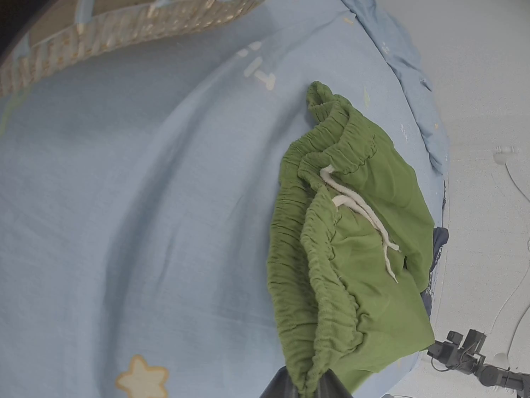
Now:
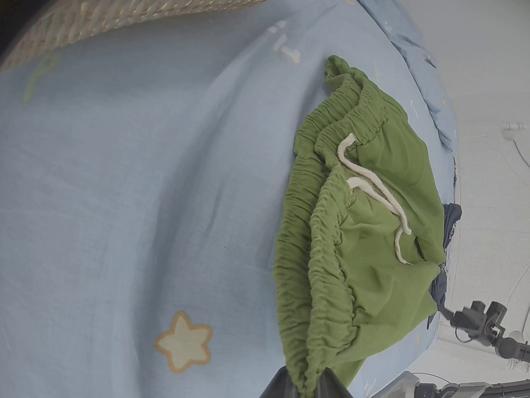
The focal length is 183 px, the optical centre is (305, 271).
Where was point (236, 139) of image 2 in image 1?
[192, 182]
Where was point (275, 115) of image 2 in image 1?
[239, 151]
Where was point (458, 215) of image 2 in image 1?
[445, 239]
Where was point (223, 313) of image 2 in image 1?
[178, 357]
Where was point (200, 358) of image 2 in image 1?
[158, 396]
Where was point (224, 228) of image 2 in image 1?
[177, 276]
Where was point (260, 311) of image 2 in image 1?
[216, 355]
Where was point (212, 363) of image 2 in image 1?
out of view
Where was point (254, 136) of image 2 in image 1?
[213, 177]
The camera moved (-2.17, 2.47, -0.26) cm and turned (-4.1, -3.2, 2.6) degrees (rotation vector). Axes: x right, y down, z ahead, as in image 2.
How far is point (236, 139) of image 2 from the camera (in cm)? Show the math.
Match in image 1: (192, 182)
Lens distortion: too large to triangulate
Depth ≈ 9.3 cm
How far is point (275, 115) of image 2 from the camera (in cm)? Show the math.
Match in image 1: (239, 151)
Lens distortion: too large to triangulate
Depth ≈ 10.6 cm
